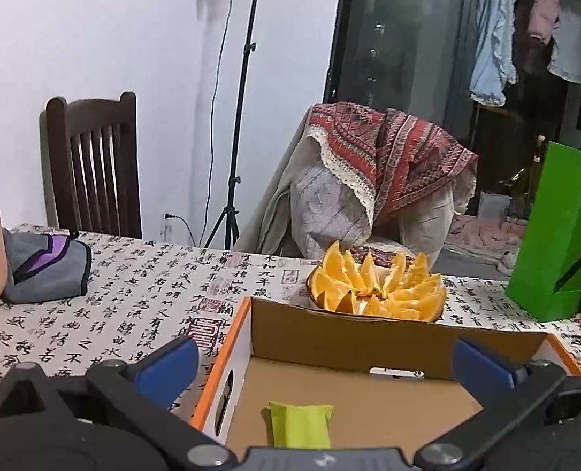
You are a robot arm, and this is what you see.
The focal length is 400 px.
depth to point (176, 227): 1698 millimetres
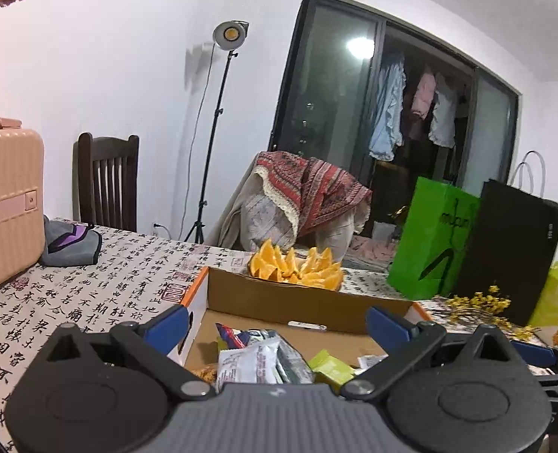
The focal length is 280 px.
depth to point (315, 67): 1817 millimetres
